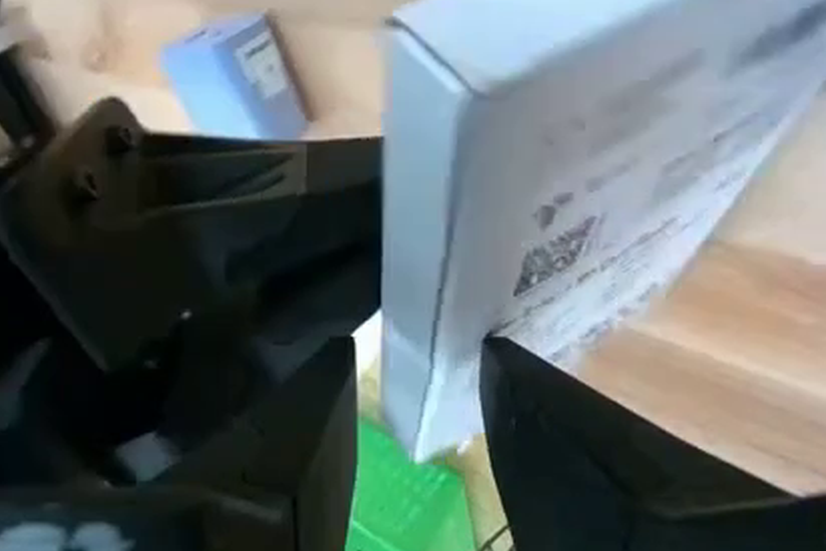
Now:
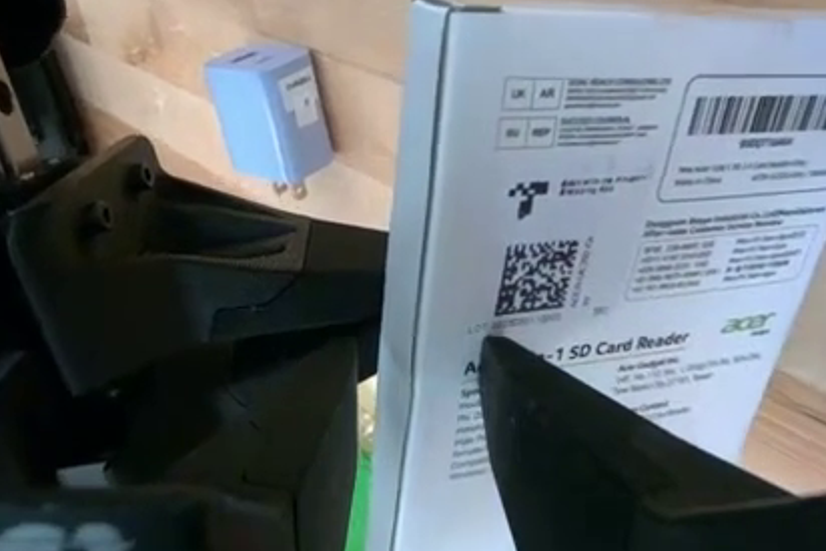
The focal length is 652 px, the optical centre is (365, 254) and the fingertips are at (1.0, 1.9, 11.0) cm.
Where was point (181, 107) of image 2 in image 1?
[149, 102]
